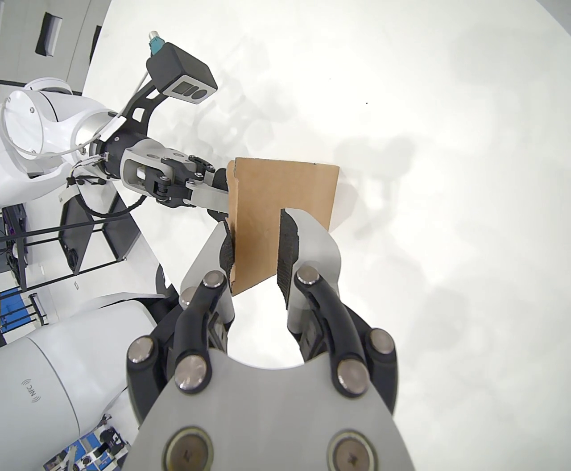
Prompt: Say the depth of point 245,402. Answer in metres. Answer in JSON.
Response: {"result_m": 0.054}

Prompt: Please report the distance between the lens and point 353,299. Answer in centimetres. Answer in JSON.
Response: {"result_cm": 25.7}

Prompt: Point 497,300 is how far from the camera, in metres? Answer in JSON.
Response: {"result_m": 0.186}

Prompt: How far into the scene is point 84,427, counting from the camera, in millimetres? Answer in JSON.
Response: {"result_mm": 334}

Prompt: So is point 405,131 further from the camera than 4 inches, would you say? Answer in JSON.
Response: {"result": true}

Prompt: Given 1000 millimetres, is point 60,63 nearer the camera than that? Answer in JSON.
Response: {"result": true}

